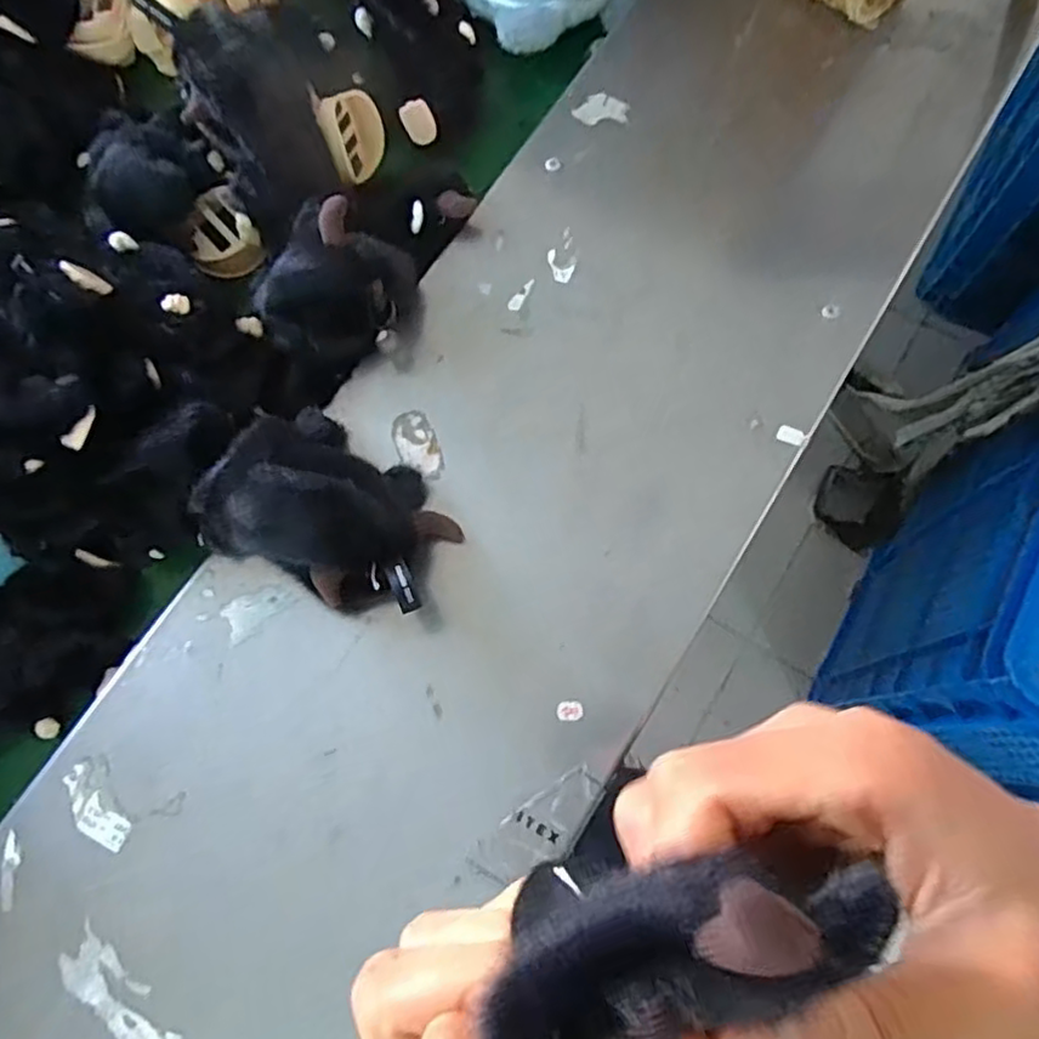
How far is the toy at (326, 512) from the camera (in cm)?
36.9
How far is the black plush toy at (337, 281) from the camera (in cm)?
40.7
